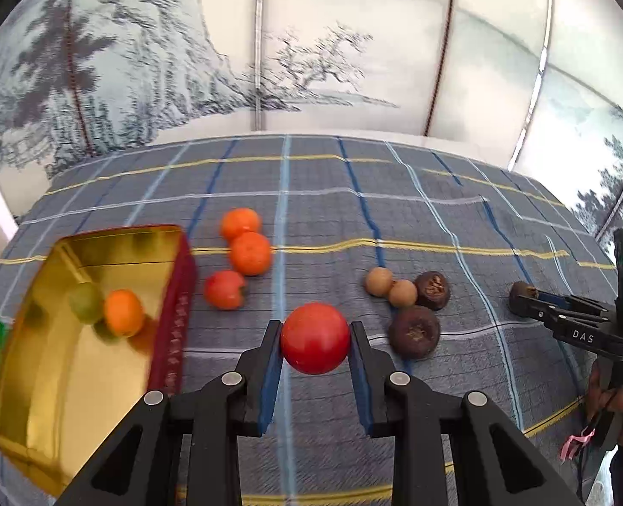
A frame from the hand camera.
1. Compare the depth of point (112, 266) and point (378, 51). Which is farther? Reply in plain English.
Comparing point (378, 51) and point (112, 266), the more distant object is point (378, 51).
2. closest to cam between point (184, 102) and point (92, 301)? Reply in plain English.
Between point (92, 301) and point (184, 102), the nearer to the camera turns out to be point (92, 301).
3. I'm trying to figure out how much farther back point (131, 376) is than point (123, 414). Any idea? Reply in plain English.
Depth-wise, point (131, 376) exceeds point (123, 414) by 2.2 cm.
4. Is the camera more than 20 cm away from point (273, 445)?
No.
